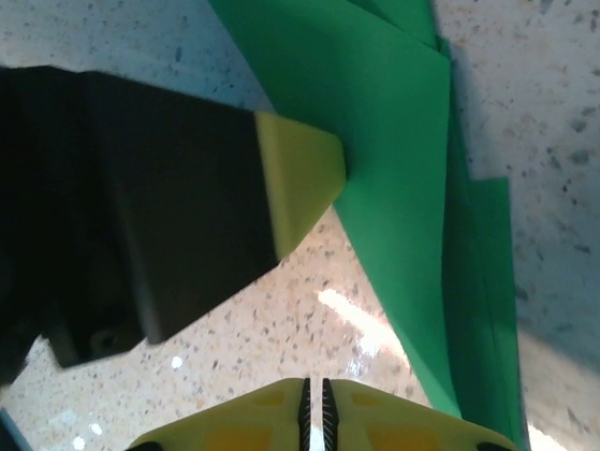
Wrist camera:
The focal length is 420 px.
Checking the point at (x=184, y=366) against the point at (x=560, y=124), the one with less depth is the point at (x=560, y=124).
From the viewpoint of this photo, the point at (x=398, y=172) is 11.8 centimeters away.
Of the point at (x=102, y=336) and the point at (x=132, y=75), the one sitting further away is the point at (x=132, y=75).
The scene depth at the point at (x=240, y=220) is 9.4 centimeters.
